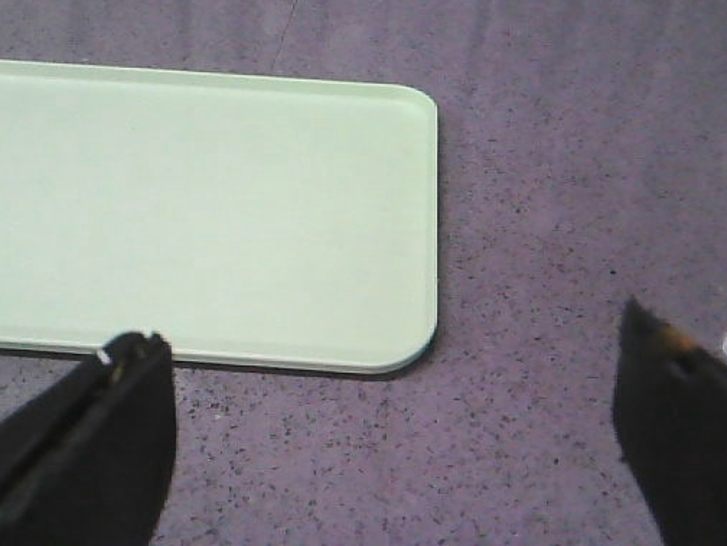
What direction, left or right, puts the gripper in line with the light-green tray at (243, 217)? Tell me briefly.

Left for the light-green tray.

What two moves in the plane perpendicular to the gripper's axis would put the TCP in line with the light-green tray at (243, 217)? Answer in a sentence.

Move 86 mm left and 101 mm down.

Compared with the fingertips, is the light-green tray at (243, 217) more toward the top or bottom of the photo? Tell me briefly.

The light-green tray at (243, 217) is nearer the top of the photo than the fingertips.

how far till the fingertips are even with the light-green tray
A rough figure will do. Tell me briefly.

Approximately 300 mm.

